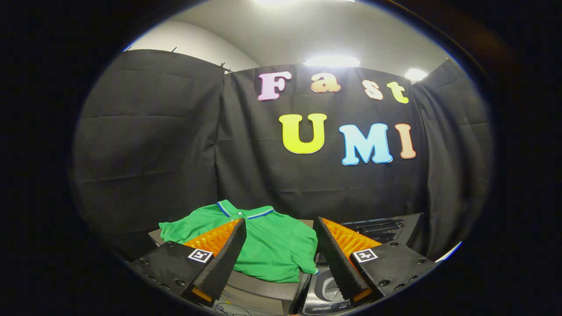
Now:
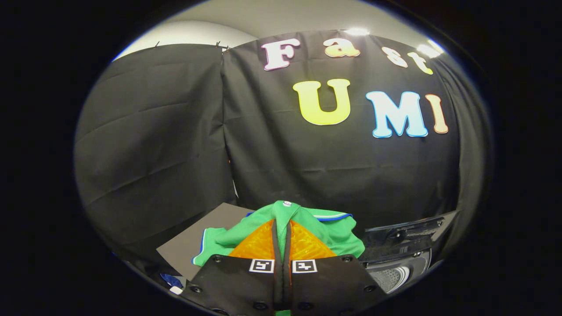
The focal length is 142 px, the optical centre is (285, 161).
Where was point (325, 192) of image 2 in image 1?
[298, 212]
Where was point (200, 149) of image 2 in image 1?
[193, 162]
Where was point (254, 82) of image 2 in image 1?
[247, 110]
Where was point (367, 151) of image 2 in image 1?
[337, 176]
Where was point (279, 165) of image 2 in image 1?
[259, 185]
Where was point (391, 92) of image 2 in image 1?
[362, 125]
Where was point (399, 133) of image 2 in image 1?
[366, 161]
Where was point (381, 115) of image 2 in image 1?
[350, 145]
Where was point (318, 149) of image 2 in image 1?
[294, 174]
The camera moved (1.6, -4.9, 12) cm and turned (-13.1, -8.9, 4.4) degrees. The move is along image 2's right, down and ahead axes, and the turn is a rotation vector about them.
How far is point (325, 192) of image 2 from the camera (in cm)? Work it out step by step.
In image 1: (298, 212)
Lens distortion: too large to triangulate
Depth ≈ 81.7 cm
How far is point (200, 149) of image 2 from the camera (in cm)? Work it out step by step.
In image 1: (193, 162)
Lens distortion: too large to triangulate
Depth ≈ 65.5 cm
